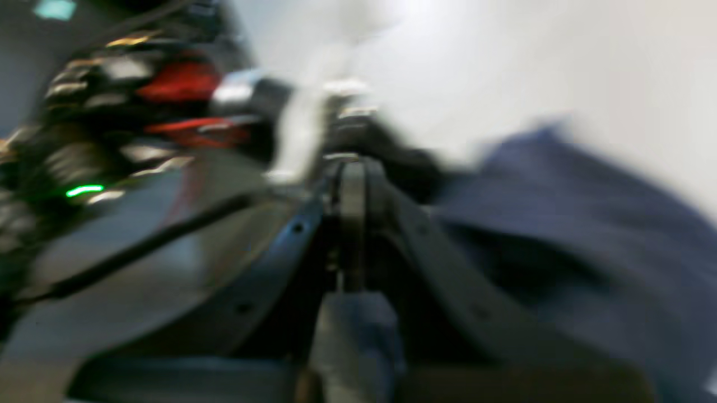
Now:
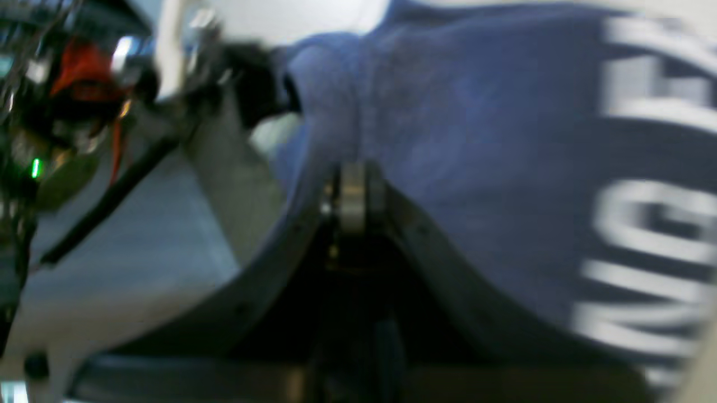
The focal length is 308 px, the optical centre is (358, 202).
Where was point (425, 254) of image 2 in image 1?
on the gripper
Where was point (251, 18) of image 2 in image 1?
[327, 42]
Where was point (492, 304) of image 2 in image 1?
on the gripper
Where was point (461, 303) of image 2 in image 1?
on the gripper
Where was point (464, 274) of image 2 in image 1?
on the gripper
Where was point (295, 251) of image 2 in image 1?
on the gripper
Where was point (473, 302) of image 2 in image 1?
on the gripper
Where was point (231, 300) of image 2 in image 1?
on the gripper
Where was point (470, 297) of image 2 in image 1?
on the gripper
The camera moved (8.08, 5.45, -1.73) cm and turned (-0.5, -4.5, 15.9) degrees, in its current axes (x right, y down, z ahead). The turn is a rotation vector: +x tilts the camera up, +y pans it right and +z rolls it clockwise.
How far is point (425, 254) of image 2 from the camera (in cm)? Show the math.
Same point in image 1: it moves with the camera, so can't triangulate
Depth by eye ≈ 7.3 cm
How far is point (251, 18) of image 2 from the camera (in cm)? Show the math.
Same point in image 1: (327, 42)
Lens distortion: small
With the camera's turn undone = (327, 42) rotated by (0.5, 4.5, -15.9) degrees = (308, 52)
Shift in x = 308 - 251 = 57 px
Pixels from centre = 308 - 358 = -50 px
Depth = (focal length * move right - pixels from centre * move ahead) / shift = (308 * 8.08 - (-50) * (-1.73)) / 57 = (2488.64 - 86.5) / 57 = 2402.14 / 57 = 42.1 cm
